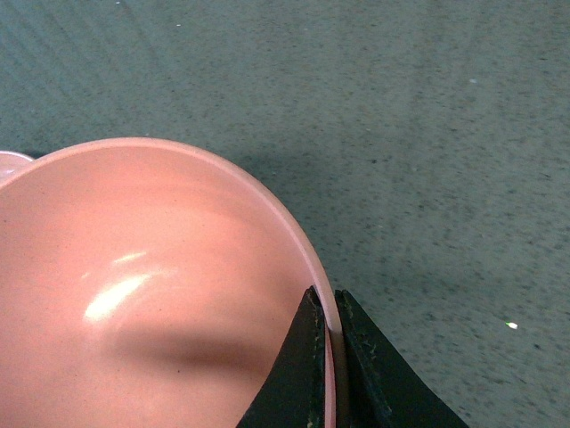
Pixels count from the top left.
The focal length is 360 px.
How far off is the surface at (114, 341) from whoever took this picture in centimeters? 14.3
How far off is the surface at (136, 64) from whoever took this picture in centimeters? 36.3
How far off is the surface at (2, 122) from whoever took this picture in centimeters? 37.0
